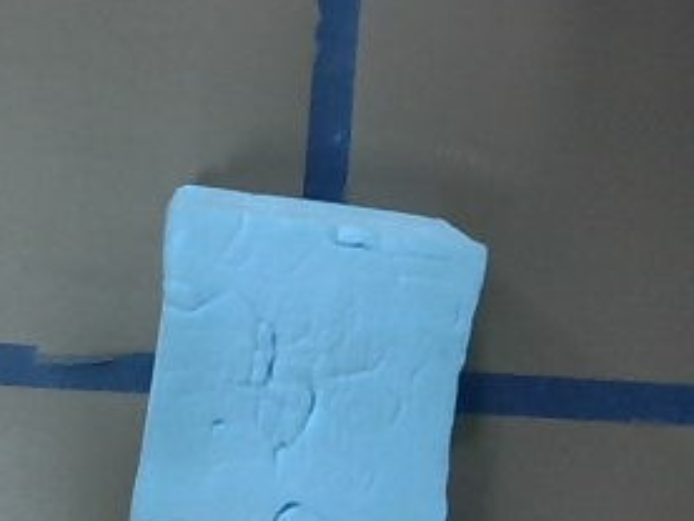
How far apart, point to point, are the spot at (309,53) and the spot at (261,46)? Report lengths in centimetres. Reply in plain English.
Measured point to point, the spot at (309,53) and the spot at (261,46) are 1.1 cm apart.
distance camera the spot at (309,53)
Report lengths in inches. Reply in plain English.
In camera coordinates, the spot at (309,53) has a depth of 10.3 in.
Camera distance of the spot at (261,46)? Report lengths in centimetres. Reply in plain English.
The z-distance from the camera to the spot at (261,46) is 26.1 cm.
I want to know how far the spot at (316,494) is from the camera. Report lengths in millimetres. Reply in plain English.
Looking through the camera, the spot at (316,494) is about 214 mm away.
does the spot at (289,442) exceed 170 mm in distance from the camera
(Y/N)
Y.
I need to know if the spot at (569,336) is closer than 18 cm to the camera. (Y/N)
N.
